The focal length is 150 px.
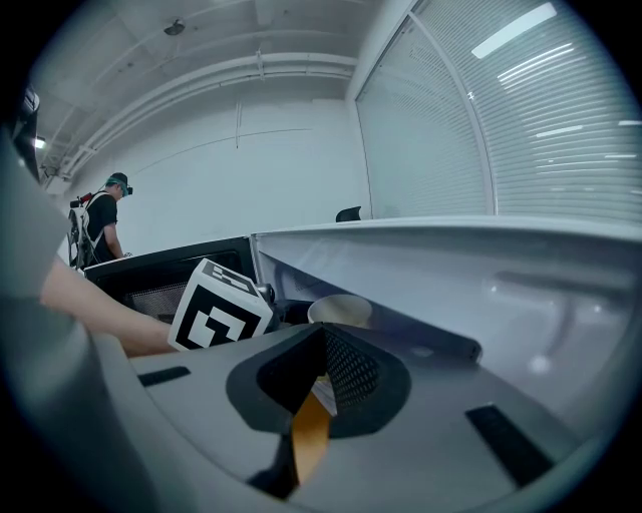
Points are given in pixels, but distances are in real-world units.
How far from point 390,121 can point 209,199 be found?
2.033 m

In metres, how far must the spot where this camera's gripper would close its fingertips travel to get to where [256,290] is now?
0.071

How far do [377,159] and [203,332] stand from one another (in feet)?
5.413

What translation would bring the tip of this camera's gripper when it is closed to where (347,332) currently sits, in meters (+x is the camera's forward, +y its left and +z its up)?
(-0.018, -0.023, 0.003)

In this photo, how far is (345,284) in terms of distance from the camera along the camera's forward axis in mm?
75

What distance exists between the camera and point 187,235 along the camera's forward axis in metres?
1.487

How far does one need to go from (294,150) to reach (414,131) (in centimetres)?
135.1

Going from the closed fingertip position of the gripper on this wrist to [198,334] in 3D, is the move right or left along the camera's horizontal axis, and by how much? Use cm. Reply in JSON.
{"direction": "left", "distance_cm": 8.5}

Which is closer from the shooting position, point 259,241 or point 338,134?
point 259,241

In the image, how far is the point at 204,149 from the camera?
1.397m

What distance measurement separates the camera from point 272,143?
1.559 m

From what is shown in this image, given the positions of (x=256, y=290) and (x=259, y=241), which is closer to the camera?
(x=256, y=290)

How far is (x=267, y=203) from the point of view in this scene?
5.374 ft

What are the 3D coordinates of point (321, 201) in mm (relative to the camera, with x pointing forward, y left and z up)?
(1734, 17, 602)

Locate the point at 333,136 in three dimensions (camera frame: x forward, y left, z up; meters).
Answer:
(1.654, -0.134, 1.482)

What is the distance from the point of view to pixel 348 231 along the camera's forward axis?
0.065 meters

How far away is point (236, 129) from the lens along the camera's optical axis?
1.443m

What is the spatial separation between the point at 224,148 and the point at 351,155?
1597 millimetres

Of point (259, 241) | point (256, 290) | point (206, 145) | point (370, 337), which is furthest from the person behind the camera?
point (206, 145)

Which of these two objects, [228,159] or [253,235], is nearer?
[253,235]

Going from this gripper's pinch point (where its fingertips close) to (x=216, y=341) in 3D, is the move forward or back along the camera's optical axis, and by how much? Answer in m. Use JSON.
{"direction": "back", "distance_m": 0.018}

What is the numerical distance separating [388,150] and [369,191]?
0.501 meters

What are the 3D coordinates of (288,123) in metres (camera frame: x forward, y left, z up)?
(1.554, 0.438, 1.640)

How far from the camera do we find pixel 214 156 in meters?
1.443

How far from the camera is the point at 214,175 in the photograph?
147.7 cm

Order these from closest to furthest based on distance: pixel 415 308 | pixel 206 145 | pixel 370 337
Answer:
pixel 415 308, pixel 370 337, pixel 206 145

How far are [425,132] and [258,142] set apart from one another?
1759 mm
